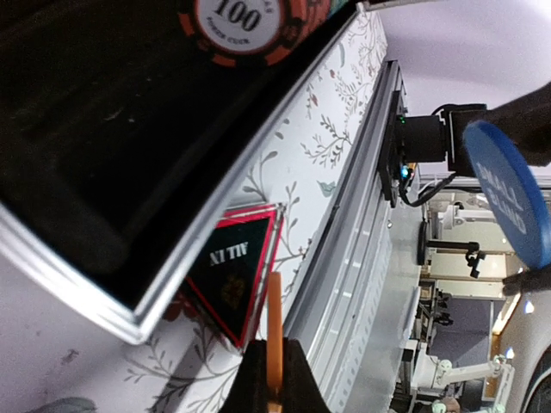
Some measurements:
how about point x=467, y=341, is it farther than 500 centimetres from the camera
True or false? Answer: false
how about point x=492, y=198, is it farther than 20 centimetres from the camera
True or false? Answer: false
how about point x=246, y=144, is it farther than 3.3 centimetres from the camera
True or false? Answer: true
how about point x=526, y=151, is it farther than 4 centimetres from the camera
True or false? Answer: true
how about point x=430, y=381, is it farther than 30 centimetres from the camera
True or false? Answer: true
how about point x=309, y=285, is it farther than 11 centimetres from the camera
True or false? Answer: true
